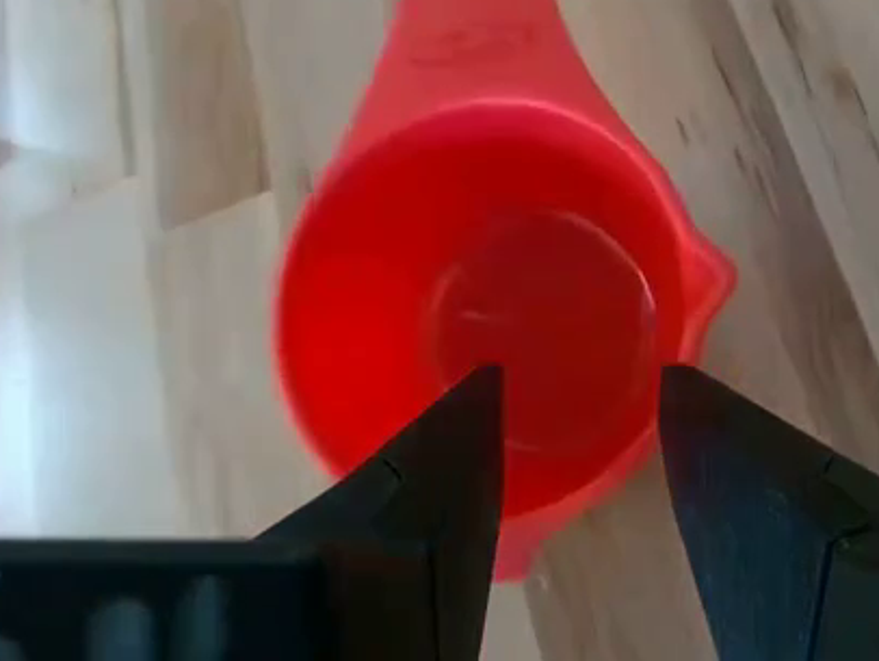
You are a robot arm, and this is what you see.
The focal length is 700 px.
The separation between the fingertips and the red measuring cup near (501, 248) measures 6.3 centimeters.
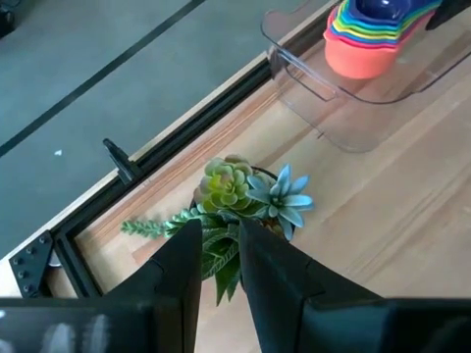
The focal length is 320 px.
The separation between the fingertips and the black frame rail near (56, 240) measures 33.4 centimeters.
